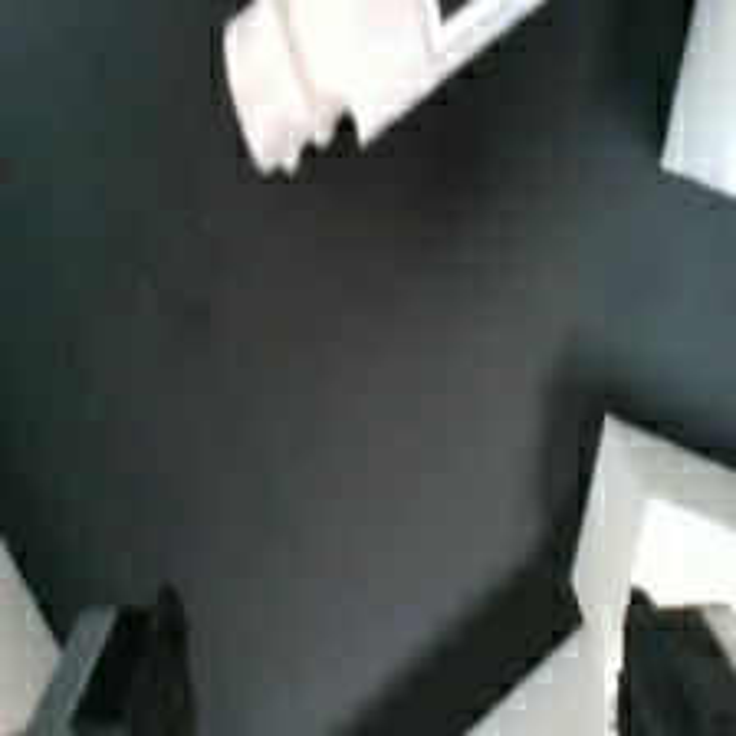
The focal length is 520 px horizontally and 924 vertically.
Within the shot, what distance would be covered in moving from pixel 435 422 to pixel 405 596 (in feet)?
0.111

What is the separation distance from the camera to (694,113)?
126 millimetres

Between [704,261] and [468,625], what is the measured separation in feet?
0.293

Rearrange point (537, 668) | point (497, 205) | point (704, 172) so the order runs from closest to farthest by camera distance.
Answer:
point (704, 172), point (497, 205), point (537, 668)

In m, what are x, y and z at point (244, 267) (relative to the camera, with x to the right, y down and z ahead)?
(-0.037, -0.015, 0.150)

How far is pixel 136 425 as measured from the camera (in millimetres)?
160

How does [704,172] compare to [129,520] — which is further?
[129,520]

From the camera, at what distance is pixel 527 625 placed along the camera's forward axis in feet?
0.532

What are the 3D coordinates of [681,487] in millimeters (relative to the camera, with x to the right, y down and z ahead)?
(77, 18, 129)

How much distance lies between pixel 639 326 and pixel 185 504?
5.42 inches

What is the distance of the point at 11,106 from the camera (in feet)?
0.482

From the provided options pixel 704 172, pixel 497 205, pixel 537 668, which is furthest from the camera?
pixel 537 668

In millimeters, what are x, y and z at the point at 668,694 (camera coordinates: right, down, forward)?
(39, 25, 69)

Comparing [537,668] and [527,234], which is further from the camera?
[537,668]

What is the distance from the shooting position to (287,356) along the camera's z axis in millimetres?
153

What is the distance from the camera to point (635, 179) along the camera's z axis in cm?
13.9

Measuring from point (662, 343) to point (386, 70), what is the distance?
92 millimetres

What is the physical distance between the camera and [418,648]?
0.544 ft

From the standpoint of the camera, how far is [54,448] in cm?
16.3

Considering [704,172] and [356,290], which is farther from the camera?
[356,290]

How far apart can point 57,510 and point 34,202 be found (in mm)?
55

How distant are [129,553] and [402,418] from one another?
0.299 ft

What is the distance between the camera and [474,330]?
149mm
